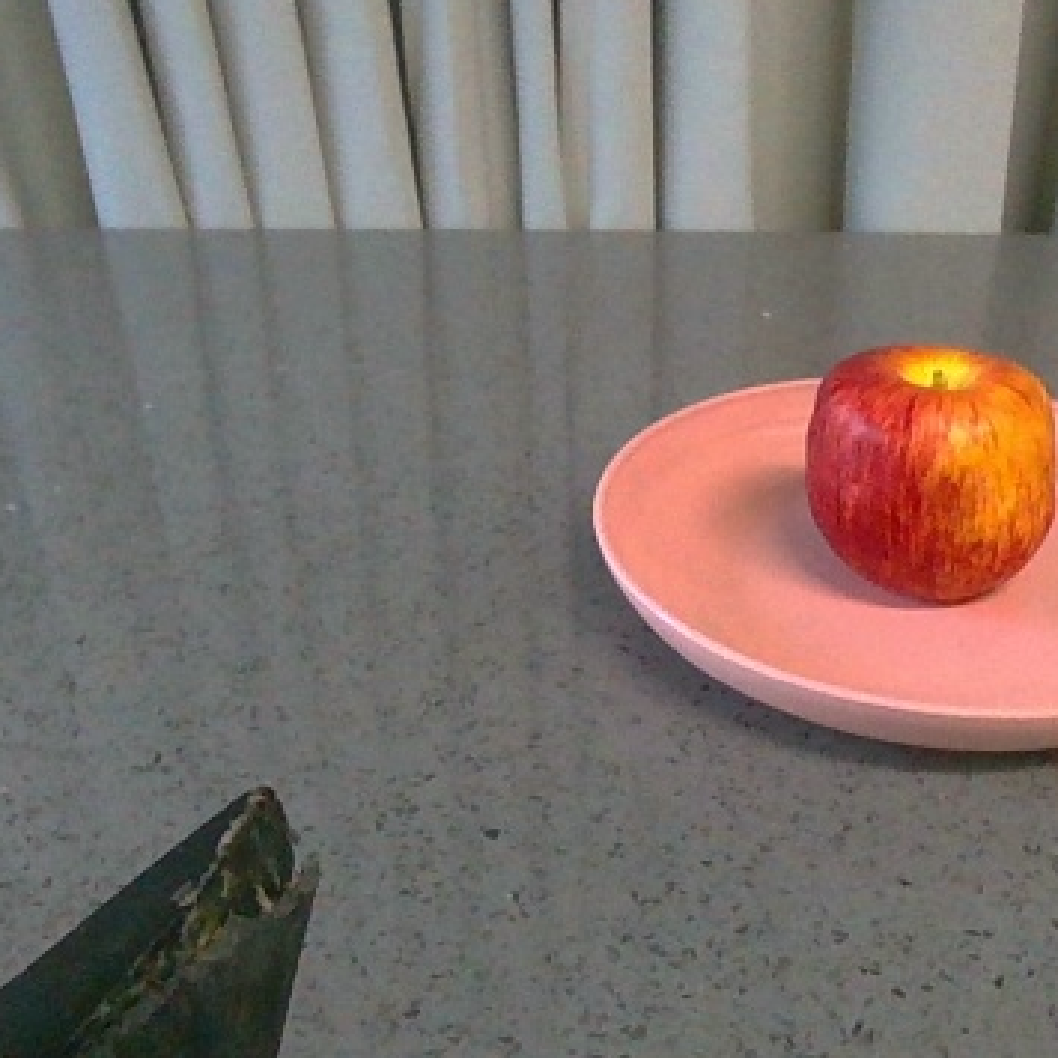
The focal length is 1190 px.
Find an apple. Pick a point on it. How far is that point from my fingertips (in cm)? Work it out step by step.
Where the fingertips would meet: pixel (766, 804), depth: about 10.2 cm
Apple: pixel (931, 439), depth: about 30.3 cm
Ahead = object depth - fingertip depth = 30.3 - 10.2 = 20.1 cm
Right of the fingertips: about 6.0 cm
Down from the fingertips: about -5.0 cm
Straight-line distance = sqrt(ahead^2 + right^2 + down^2) = sqrt(20.1^2 + 6.0^2 + (-5.0)^2) = 21.6 cm
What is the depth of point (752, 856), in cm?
25.8
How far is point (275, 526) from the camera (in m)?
0.388
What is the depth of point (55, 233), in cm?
68.7
